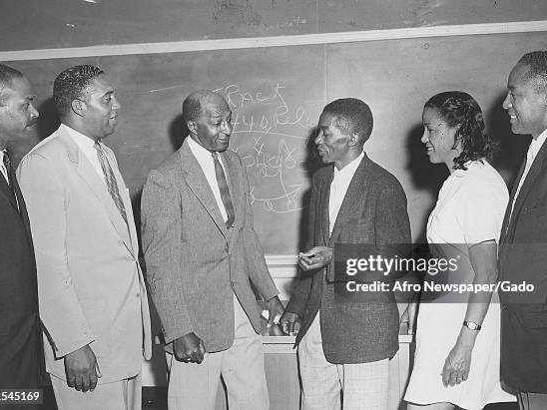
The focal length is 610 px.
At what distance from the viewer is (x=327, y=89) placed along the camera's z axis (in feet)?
12.1

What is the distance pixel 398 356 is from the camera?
2.79 meters

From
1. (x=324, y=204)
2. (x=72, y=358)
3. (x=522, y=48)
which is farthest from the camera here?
(x=522, y=48)

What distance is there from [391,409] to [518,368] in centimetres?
83

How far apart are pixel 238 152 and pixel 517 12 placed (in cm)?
181

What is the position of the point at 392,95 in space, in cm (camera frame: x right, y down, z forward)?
(71, -65, 365)

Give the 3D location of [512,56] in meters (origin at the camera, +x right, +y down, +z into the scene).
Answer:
(1.37, -0.85, 3.51)

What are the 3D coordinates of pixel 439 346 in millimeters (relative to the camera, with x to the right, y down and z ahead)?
(600, 512, 2215)

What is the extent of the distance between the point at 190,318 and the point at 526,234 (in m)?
1.29

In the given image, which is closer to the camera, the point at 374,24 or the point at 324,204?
the point at 324,204

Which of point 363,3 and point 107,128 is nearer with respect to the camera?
point 107,128

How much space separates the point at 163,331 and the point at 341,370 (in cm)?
72

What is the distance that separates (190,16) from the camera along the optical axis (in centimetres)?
380

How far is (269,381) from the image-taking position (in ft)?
9.38

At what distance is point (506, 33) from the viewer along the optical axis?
3513mm

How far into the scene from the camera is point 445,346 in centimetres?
221

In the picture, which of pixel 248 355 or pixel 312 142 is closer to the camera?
pixel 248 355

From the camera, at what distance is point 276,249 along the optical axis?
3789mm

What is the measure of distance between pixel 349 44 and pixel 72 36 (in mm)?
1757

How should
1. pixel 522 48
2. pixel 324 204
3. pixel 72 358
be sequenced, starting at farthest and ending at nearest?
1. pixel 522 48
2. pixel 324 204
3. pixel 72 358

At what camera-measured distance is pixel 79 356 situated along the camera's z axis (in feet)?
6.94

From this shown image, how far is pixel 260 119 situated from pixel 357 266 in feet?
5.34

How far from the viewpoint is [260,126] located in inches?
148
